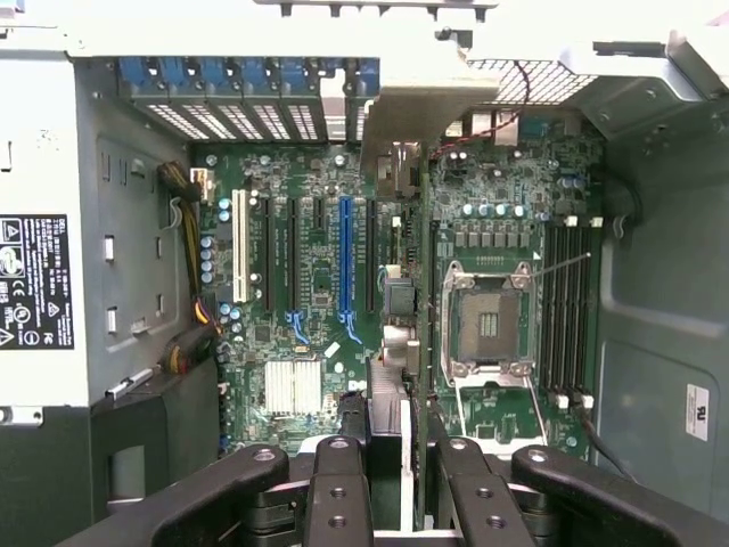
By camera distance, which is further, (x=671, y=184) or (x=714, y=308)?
(x=671, y=184)

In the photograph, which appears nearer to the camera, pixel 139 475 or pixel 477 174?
pixel 139 475

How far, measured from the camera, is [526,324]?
36.3 cm

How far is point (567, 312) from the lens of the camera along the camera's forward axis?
362mm

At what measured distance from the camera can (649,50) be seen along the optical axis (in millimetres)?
222

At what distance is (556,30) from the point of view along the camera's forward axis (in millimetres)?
203

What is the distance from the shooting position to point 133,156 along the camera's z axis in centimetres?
26.0

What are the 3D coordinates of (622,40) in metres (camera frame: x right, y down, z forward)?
(0.128, -0.118, 0.219)

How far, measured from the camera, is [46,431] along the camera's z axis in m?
0.21

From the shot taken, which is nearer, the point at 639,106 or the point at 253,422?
the point at 639,106

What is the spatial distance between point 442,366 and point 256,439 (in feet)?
0.53

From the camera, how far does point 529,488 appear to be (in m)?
0.10

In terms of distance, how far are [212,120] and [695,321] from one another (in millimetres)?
321

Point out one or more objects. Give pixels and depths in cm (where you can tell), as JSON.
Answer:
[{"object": "gpu", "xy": [419, 125]}, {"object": "processor socket", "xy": [488, 325], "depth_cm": 36.1}, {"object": "motherboard", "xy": [319, 331], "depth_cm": 35.9}]

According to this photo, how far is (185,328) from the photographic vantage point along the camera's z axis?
337 millimetres

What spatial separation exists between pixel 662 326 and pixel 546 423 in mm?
125

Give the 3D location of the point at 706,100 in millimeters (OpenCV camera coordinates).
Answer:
(172, -89, 222)

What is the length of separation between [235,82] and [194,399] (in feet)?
0.65
